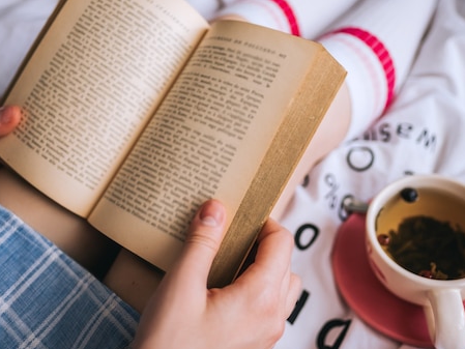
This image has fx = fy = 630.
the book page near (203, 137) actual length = 177 mm.
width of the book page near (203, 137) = 98 mm.
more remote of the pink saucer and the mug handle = The pink saucer.
